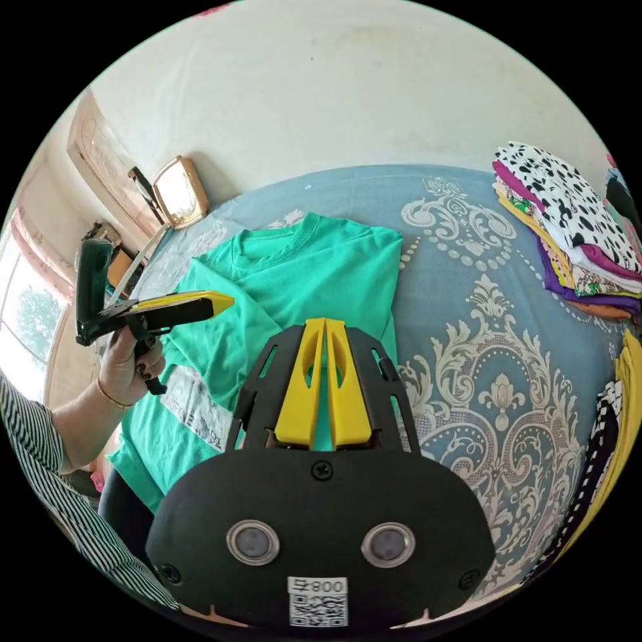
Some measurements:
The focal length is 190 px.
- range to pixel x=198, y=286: 44 cm.
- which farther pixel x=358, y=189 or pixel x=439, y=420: Pixel x=358, y=189.
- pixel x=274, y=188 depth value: 63 cm.
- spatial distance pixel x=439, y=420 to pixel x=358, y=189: 56 cm.
